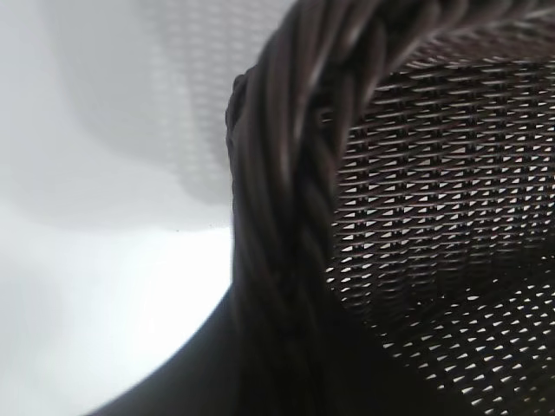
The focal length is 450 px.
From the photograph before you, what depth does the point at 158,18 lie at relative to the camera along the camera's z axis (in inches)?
9.02

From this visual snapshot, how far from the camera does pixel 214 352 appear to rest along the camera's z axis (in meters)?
0.080

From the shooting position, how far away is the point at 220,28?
24.3 centimetres

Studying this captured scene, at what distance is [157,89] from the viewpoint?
0.781ft

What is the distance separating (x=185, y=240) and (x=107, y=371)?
9.4 centimetres

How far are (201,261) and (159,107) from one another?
0.330 feet

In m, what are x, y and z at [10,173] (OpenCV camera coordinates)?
(-0.133, -0.012, 0.221)

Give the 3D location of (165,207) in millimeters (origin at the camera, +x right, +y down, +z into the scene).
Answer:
(-68, 6, 260)

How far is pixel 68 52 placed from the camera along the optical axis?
0.217 m

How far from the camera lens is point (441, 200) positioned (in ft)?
0.760

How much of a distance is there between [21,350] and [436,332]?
0.744 ft

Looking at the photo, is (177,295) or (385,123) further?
(177,295)

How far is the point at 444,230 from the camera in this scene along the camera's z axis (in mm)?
236

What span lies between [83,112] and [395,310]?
190 mm

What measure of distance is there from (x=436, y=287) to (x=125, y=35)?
0.207 metres

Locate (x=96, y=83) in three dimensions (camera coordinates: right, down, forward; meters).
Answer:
(-0.093, -0.057, 0.225)

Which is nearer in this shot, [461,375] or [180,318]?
[461,375]

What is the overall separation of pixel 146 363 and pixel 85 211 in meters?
0.112

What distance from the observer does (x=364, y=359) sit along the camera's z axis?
0.077 m

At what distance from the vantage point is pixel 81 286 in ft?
0.833

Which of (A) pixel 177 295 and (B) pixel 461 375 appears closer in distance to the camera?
(B) pixel 461 375
